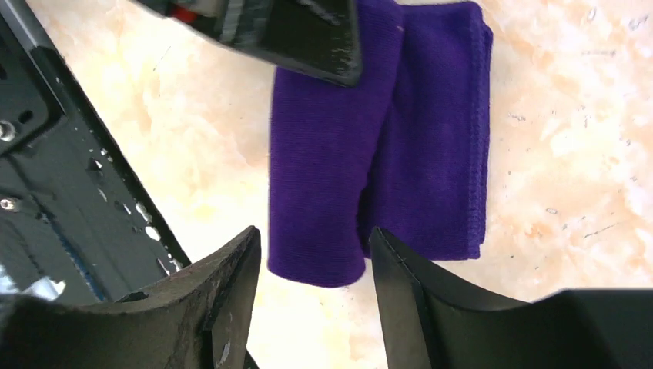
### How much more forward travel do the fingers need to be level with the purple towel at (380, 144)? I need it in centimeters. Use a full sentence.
Along the tool axis, the purple towel at (380, 144) sits beyond the tool tip by 5.9 cm.

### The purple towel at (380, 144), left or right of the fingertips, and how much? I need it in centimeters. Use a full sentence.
Measured left/right from the fingertips, the purple towel at (380, 144) sits 3.4 cm right.

